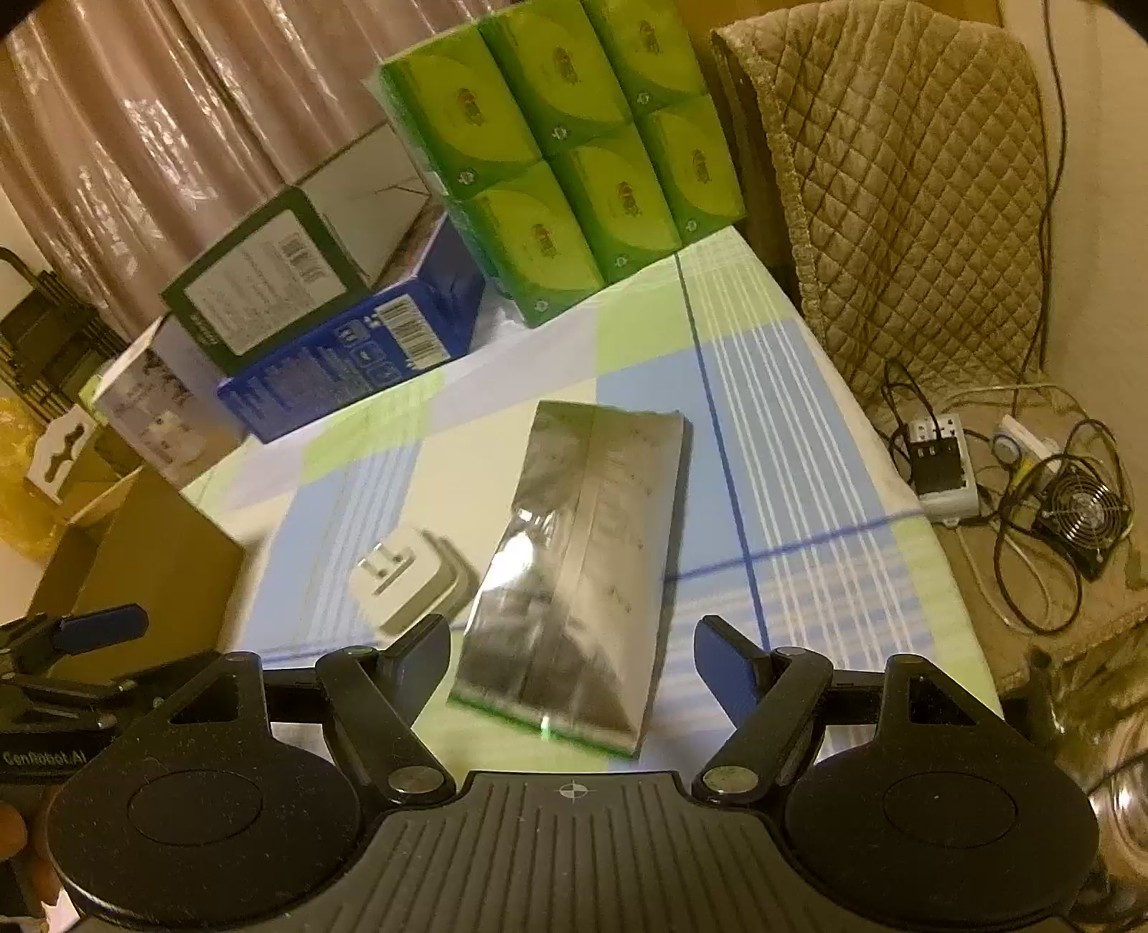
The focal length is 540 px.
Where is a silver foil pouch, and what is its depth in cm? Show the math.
Location: (586, 567)
Edges: (496, 547), (665, 589)
Span in pixels = sqrt((665 - 496)^2 + (589 - 547)^2) = 174 px
Actual span ≈ 7.8 cm
Depth = focal length * actual span / span in pixels = 540 * 7.8 / 174 = 24.2 cm
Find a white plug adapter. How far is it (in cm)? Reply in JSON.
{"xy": [407, 578], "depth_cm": 28.2}
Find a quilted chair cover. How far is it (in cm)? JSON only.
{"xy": [912, 186], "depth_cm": 42.0}
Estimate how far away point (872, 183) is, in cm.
41.3
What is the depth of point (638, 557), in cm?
24.1
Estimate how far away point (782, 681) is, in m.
0.080
